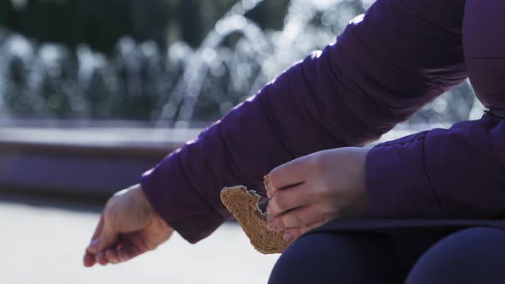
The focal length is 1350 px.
Of point column 172, row 194 and the piece of bread, the shallower in depth is the piece of bread.
Between point column 229, row 162 and point column 496, row 228, the greater distance from the camera belongs to point column 229, row 162.
The photo places point column 329, row 79 at a depth of 1.9 m.
The 3D distance between the piece of bread at column 252, row 220 and point column 172, row 194 comes to 0.4 m.
